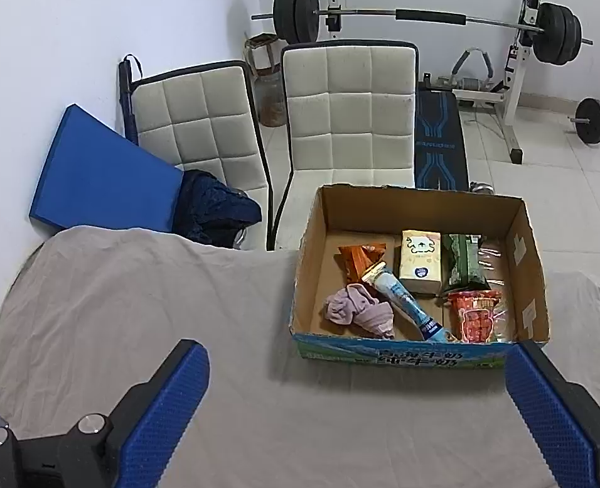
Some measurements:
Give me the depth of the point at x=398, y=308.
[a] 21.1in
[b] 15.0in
a
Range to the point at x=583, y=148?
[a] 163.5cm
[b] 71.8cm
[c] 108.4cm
a
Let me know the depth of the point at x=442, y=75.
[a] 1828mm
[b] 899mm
a
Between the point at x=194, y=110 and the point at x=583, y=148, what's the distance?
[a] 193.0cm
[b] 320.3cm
a
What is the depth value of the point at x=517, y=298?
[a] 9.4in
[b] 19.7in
b
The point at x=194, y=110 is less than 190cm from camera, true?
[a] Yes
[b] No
a
